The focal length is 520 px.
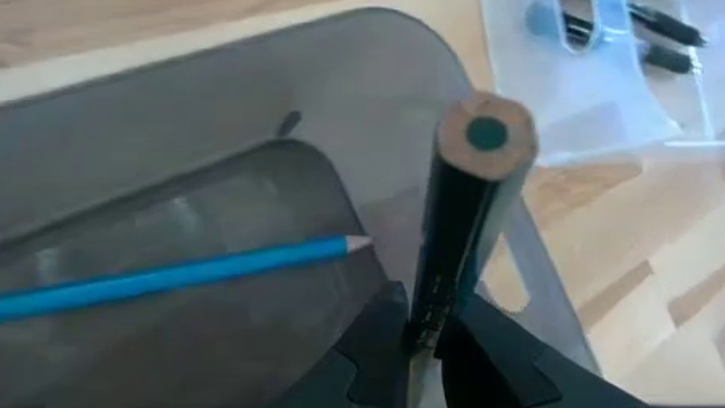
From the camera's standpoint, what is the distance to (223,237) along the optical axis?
0.195 meters

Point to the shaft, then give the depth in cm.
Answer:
(427,299), 7.6 cm

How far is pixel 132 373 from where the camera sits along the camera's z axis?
174mm

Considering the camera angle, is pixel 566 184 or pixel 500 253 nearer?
pixel 500 253

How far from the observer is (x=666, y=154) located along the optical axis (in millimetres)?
315

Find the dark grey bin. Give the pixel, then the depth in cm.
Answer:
[176, 162], 19.2 cm

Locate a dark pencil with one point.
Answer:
[472, 186]

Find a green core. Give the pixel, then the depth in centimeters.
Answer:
(484, 133), 5.1 centimeters

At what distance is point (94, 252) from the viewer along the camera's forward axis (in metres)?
0.176

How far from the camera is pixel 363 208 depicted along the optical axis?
22.2 cm

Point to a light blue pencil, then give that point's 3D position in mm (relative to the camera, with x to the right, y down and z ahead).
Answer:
[111, 291], at (-83, 29, 172)

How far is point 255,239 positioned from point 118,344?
0.059 metres

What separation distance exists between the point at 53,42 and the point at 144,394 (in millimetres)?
124

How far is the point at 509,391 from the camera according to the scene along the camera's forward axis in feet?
0.201

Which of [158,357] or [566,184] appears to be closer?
[158,357]

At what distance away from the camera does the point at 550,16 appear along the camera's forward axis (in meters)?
0.279

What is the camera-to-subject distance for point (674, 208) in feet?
1.019

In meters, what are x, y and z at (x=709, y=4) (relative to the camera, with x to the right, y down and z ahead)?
(0.245, -0.141, 0.363)

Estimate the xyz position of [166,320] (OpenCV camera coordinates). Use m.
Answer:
(-0.068, 0.040, 0.181)

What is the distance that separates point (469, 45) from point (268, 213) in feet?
0.446

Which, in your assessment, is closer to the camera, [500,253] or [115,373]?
[115,373]

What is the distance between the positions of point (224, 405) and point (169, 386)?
20 millimetres
